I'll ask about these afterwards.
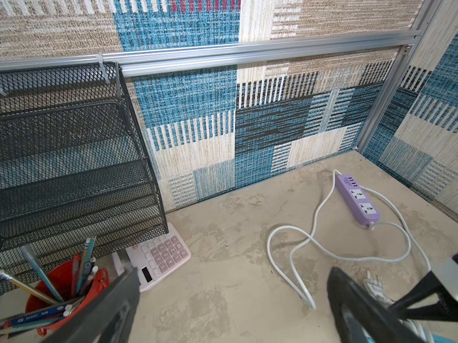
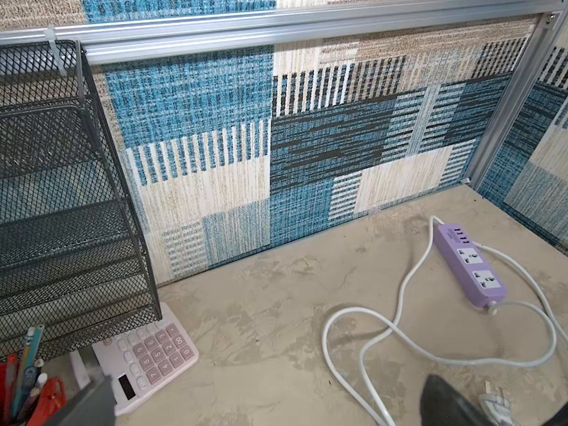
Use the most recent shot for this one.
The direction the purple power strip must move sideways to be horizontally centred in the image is left.
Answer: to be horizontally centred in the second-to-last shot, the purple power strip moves left.
